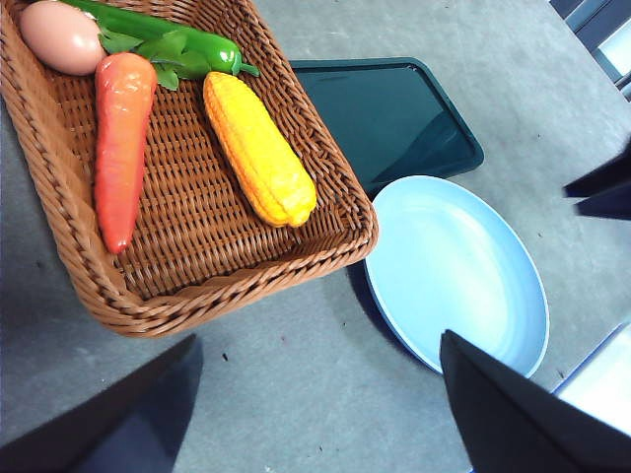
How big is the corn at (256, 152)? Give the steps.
True size ≈ 13.5 cm
Edges: (208, 74), (300, 223)
Apparent size = √((300 − 208)² + (223 − 74)²) = 175 px
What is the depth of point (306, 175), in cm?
32.1
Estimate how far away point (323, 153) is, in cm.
34.2
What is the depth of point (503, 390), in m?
0.09
